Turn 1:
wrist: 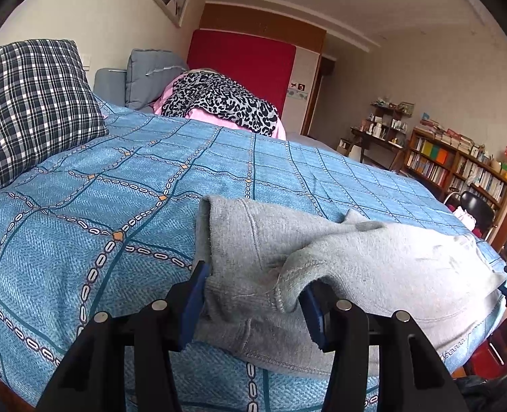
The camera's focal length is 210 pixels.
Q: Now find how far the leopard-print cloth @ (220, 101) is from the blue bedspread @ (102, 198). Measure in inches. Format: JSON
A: {"estimate_in": 40.1}
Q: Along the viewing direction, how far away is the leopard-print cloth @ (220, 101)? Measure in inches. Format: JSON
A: {"estimate_in": 41.7}
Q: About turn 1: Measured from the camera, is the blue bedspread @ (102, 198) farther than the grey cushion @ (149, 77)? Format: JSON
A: {"estimate": false}
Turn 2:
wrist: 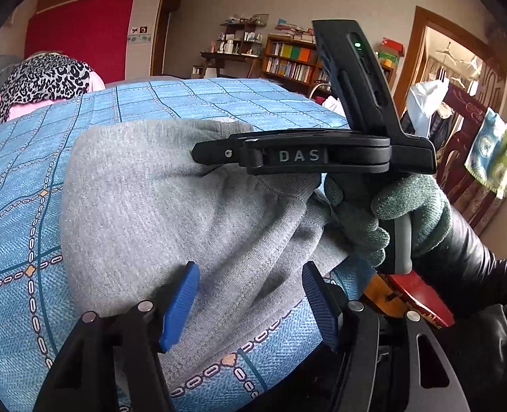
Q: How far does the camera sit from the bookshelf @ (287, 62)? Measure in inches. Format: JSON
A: {"estimate_in": 86.3}
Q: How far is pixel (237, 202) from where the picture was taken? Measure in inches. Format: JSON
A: {"estimate_in": 6.1}
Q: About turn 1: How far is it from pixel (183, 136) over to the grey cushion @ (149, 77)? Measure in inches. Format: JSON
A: {"estimate_in": 36.1}
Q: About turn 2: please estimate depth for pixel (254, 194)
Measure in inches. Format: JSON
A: {"estimate_in": 6.4}
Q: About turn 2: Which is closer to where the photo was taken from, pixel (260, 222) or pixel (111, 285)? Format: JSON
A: {"estimate": "pixel (111, 285)"}
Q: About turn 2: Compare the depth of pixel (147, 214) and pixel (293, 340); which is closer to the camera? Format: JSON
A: {"estimate": "pixel (147, 214)"}
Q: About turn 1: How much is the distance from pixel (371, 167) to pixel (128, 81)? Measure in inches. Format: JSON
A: {"estimate_in": 58.7}
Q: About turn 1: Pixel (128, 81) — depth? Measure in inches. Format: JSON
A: {"estimate_in": 37.7}
